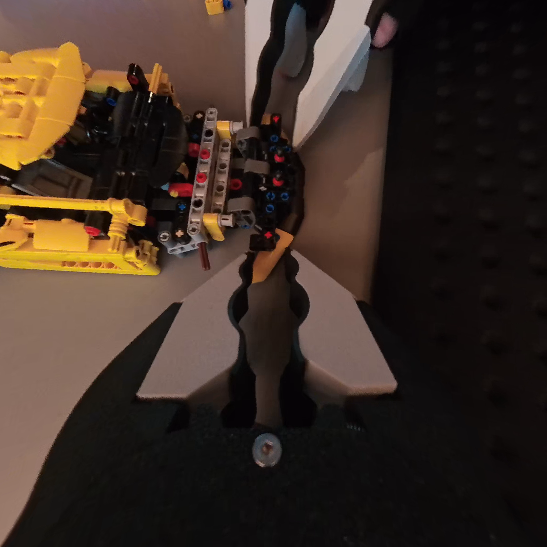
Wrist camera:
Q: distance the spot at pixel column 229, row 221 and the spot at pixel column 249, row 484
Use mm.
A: Approximately 114 millimeters.
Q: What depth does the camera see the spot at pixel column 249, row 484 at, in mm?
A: Approximately 44 millimeters.
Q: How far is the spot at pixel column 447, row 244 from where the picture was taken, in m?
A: Approximately 0.133 meters.
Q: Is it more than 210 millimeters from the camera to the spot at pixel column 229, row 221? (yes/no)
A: No.
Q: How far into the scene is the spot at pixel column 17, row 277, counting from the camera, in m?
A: Approximately 0.162 meters.
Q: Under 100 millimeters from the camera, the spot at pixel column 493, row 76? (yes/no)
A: No.
